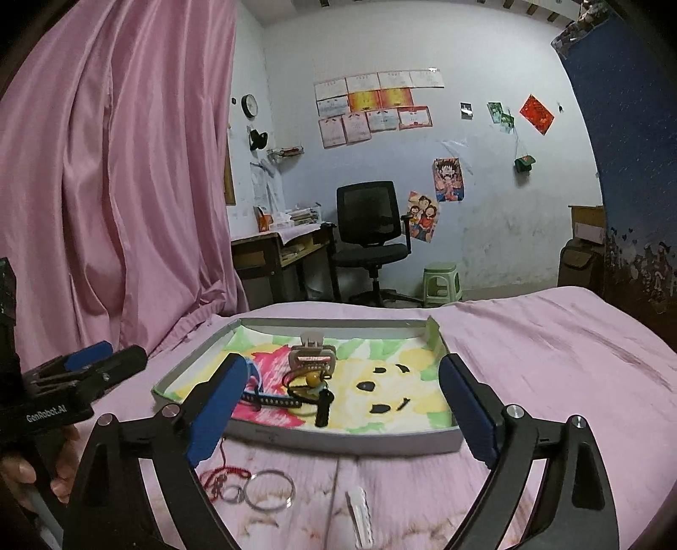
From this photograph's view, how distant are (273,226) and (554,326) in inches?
63.70

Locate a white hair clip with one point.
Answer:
[360,514]

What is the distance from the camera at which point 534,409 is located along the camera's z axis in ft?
0.631

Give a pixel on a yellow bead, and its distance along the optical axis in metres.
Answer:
(312, 378), 0.285 metres

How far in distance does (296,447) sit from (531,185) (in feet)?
8.240

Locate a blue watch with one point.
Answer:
(271,398)

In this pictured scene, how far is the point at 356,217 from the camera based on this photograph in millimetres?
1880

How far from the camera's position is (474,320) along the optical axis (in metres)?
0.443

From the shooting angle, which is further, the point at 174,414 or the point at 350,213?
the point at 350,213

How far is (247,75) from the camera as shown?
1492 millimetres

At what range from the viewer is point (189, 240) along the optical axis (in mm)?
853

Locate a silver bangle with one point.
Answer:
(270,491)

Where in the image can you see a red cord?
[222,474]

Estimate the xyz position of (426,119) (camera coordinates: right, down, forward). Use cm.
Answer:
(71.7, -139.1, 176.6)

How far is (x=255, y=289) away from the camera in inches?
51.87

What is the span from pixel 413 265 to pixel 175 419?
84.75 inches

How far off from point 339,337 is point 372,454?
24.7 cm

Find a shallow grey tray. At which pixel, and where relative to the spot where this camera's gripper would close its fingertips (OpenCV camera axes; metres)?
(339,442), offset (-0.002, 0.098, 0.065)

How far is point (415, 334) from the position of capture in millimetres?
411

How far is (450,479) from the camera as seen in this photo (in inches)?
6.02

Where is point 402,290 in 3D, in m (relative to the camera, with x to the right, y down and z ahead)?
(0.523, 0.046, 2.167)

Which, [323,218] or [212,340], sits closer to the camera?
[212,340]

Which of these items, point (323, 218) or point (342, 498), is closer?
point (342, 498)
